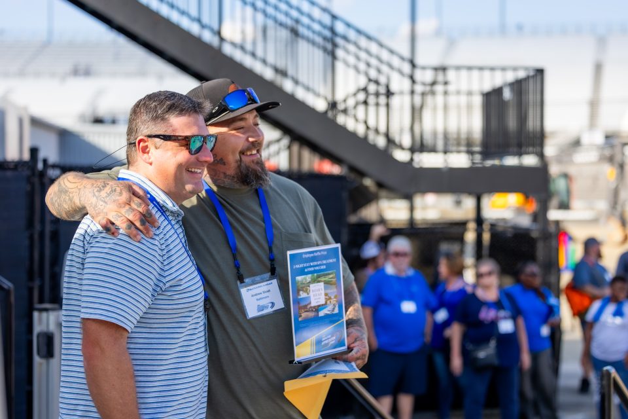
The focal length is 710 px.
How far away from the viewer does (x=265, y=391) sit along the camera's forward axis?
2.56 m

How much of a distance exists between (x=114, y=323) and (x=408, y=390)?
5.28 m

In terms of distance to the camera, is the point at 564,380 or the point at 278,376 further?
the point at 564,380

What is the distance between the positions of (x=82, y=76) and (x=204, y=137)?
46.9 metres

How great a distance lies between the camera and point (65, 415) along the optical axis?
6.79 ft

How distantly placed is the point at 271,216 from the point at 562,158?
1139 inches

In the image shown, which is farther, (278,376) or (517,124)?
(517,124)

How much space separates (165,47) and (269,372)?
18.4 ft

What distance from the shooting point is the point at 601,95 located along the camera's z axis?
51.5 meters

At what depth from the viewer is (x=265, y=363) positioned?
2555 millimetres

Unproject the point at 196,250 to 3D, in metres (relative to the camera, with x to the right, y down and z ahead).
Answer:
(-0.41, 0.14, 2.50)

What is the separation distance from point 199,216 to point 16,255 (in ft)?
11.6

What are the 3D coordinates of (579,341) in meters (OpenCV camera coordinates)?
(4.75, 2.36, 12.70)

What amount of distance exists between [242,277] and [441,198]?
110 ft

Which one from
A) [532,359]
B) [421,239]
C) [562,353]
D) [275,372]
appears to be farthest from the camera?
[562,353]

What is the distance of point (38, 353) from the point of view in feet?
11.6

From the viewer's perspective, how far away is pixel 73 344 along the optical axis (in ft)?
6.79

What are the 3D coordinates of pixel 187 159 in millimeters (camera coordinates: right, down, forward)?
(-393, -155, 2201)

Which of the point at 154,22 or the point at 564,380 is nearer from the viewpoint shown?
the point at 154,22

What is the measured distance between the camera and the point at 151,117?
2.19 meters

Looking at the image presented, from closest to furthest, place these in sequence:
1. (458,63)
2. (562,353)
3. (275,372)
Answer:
(275,372) < (562,353) < (458,63)

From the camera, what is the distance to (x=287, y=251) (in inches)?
102

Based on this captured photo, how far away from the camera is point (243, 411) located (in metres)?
2.52
